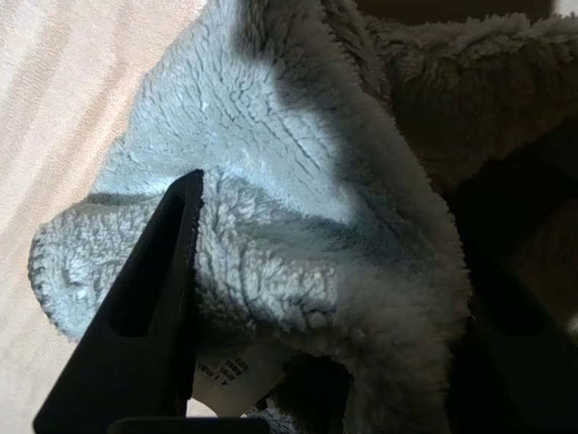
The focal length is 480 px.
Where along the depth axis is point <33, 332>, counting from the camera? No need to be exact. 18 cm
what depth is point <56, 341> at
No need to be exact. 18 cm
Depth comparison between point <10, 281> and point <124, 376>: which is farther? Point <10, 281>
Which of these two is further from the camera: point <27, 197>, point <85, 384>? Point <27, 197>
